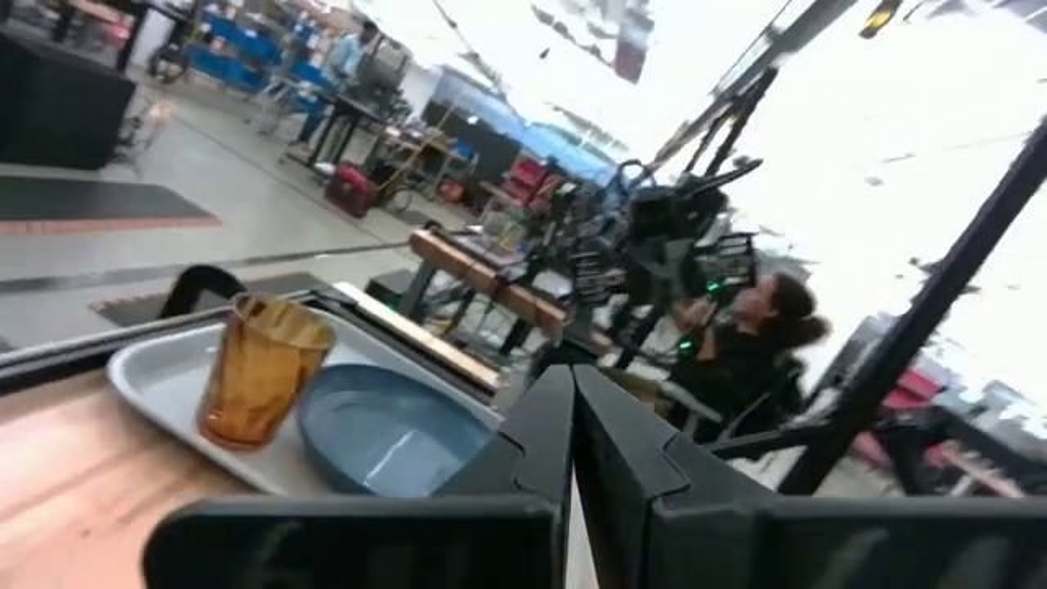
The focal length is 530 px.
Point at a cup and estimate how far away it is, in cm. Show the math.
Location: (278, 342)
Opposite edges: (243, 449), (290, 301)
Apparent span = sqrt((290 - 243)^2 + (449 - 301)^2) = 155 px
Actual span: about 13.2 cm
Distance from the camera = focal length * actual span / apparent span = 530 * 13.2 / 155 = 45.1 cm
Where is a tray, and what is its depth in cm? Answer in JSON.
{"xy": [161, 367], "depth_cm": 47.9}
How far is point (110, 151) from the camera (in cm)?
300.8
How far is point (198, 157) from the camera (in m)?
4.193
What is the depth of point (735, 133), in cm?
176.0
